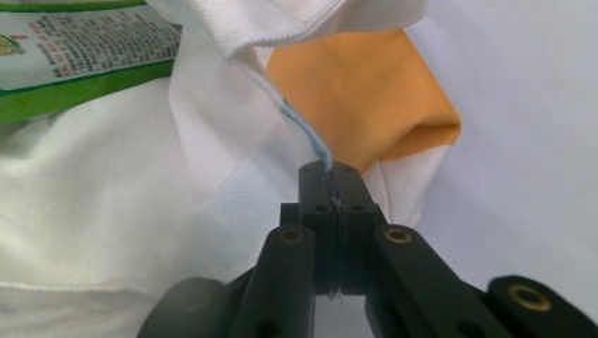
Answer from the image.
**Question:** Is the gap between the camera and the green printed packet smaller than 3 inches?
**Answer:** no

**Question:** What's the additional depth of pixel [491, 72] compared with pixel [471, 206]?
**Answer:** 1.0 inches

